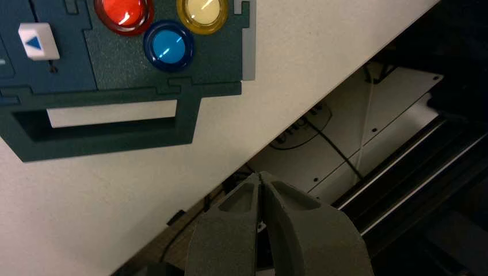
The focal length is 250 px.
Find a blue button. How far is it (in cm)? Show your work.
Pixel: (168, 44)
Endpoints: (153, 47), (185, 47)
Size in the image = 185 − 153 = 32 px
Real size ≈ 2.0 cm
Depth = focal length × real size / size in the image = 250 × 2.0 / 32 = 15.6 cm
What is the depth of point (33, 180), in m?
0.266
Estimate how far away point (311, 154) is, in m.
0.515
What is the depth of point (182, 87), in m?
0.180
